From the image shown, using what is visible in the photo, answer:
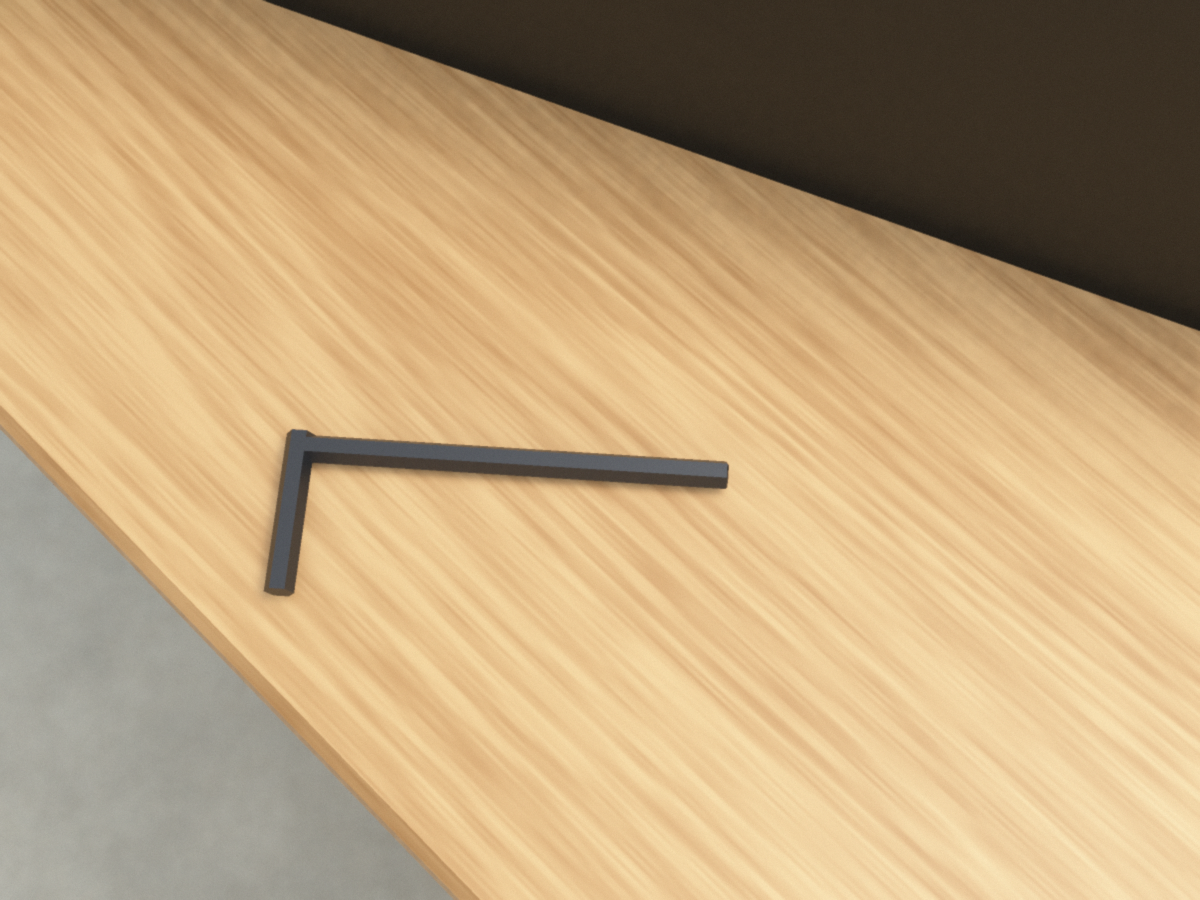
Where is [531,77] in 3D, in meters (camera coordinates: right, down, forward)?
(-0.011, -0.062, 0.261)

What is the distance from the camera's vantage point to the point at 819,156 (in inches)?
9.80

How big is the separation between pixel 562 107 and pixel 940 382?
7.9cm

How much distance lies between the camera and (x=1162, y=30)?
0.644 ft

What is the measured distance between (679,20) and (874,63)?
0.099 ft

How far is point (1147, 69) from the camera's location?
0.203m

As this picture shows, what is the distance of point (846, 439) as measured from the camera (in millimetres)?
243

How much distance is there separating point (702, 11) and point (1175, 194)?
7.3 centimetres

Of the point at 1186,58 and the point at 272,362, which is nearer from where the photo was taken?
the point at 1186,58

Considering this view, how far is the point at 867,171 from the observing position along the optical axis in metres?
0.248

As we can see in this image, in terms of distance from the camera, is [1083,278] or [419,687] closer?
[419,687]

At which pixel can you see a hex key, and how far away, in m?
[451, 460], 0.236 m

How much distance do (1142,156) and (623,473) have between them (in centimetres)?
8.7

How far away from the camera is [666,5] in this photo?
23.0cm

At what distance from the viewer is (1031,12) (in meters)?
0.202

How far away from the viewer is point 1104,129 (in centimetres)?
21.7

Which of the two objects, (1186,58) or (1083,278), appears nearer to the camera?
(1186,58)

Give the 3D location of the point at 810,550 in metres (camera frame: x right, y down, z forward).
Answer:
(0.032, 0.015, 0.236)
